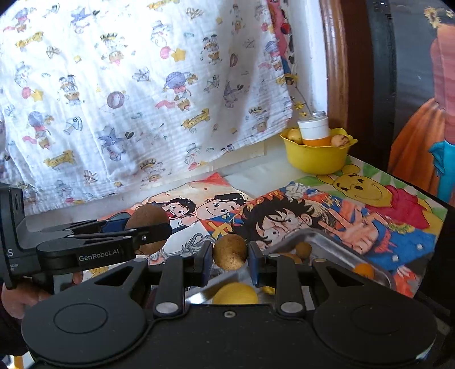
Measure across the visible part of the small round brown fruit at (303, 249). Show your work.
True size: about 2.8 cm
Edge pixels: (303, 241), (303, 259)
Apparent size = 259 - 241 = 18 px
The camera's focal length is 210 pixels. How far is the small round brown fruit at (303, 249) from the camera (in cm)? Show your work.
Depth = focal length * true size / apparent size = 210 * 2.8 / 18 = 32.7 cm
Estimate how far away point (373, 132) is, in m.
0.680
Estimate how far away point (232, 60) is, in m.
0.448
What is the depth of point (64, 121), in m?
0.303
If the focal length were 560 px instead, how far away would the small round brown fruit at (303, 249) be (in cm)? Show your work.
Depth = focal length * true size / apparent size = 560 * 2.8 / 18 = 87.1 cm
